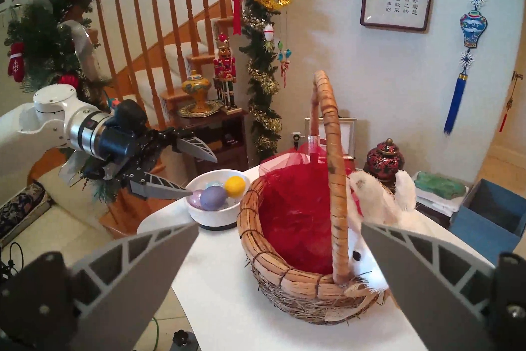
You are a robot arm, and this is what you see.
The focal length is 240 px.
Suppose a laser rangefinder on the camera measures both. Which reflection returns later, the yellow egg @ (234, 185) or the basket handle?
the yellow egg
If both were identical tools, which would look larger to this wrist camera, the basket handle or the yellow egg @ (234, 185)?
the basket handle
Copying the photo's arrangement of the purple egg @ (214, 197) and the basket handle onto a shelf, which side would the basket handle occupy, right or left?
right
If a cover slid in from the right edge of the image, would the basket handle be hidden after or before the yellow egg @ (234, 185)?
before
